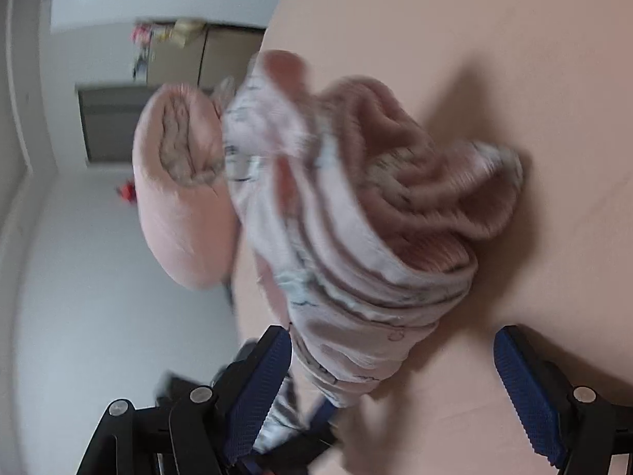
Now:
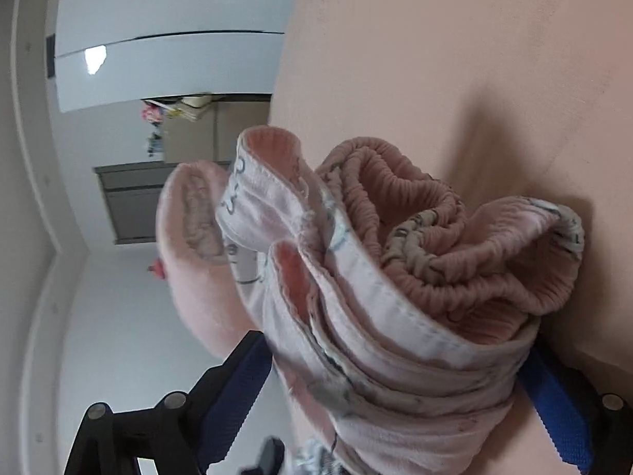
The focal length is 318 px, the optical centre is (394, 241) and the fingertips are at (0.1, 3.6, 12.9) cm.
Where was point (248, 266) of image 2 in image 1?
[242, 167]
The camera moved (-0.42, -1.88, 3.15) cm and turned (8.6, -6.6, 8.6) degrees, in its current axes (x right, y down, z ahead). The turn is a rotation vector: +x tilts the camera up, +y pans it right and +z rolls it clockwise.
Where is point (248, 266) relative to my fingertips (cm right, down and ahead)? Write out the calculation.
In image 1: (242, 167)
Lens distortion: too large to triangulate
Estimated depth ≈ 11.4 cm
Right of the camera ≈ -5.7 cm
Down from the camera ≈ 1.0 cm
From the fingertips = (right, down, depth) - fingertips = (-5.7, 1.0, 11.4) - (0.1, 3.6, 12.9) = (-5.8, -2.6, -1.5) cm
Would the fingertips close on that exact spot? no
